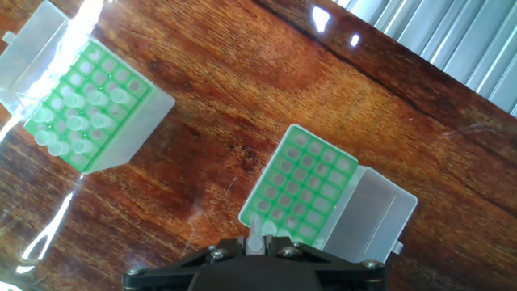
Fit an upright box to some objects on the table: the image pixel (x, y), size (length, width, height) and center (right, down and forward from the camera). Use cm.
- green pipette tip box: [100, 111], [12.0, 8.7, 14.1], [-17.7, -4.0, 45.3] cm
- green pipette tip box: [311, 191], [18.4, 12.0, 13.5], [8.6, 6.9, 45.5] cm

